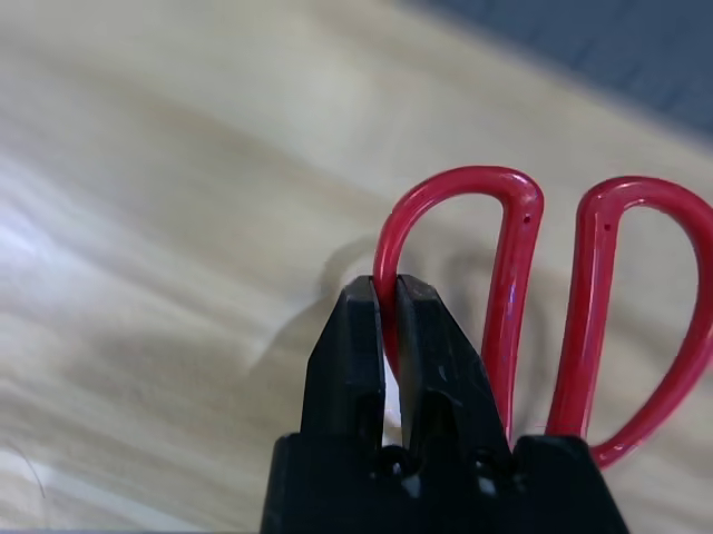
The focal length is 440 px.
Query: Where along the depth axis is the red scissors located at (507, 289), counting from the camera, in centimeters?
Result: 12.2 cm
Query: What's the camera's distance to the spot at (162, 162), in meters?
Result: 0.158 m
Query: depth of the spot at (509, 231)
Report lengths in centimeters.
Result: 12.3 cm
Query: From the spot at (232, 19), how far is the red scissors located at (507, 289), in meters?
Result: 0.156 m
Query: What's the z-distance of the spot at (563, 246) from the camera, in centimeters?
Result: 18.0 cm
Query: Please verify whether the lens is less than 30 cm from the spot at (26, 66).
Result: yes
